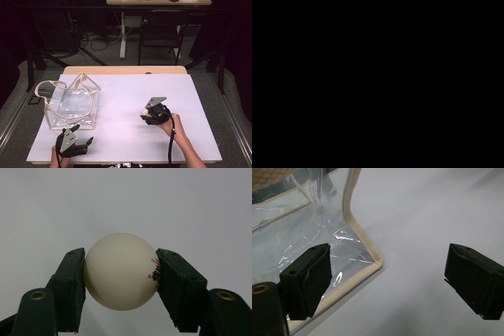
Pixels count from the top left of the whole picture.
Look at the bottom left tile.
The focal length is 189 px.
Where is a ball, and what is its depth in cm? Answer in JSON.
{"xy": [120, 270], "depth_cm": 8.2}
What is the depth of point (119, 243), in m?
0.088
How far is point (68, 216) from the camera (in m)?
0.205
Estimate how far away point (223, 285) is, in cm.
19.5
